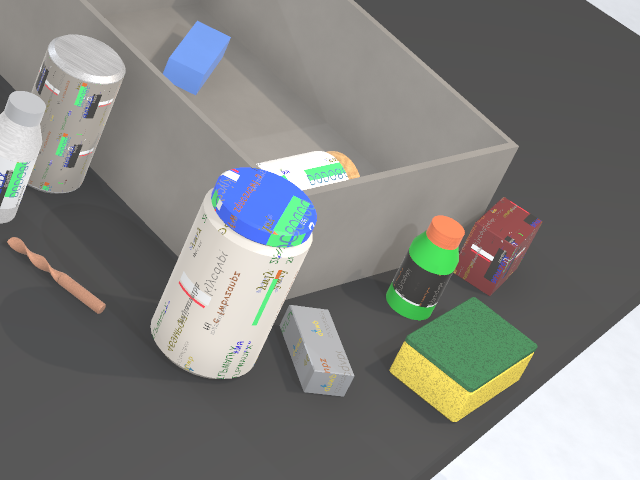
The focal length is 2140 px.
The distance between the lens and the bottle near <426, 269> is 181 cm.
The jar near <234, 273> is at a depth of 161 cm.
The box near <316, 351> appears at a camera distance of 171 cm.
